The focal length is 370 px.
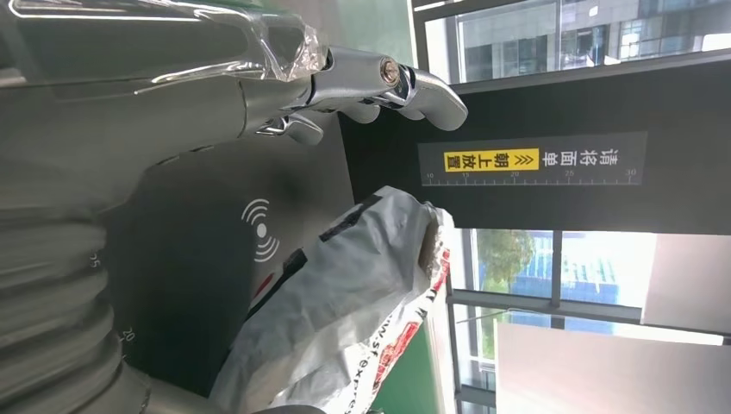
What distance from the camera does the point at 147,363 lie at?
0.233m
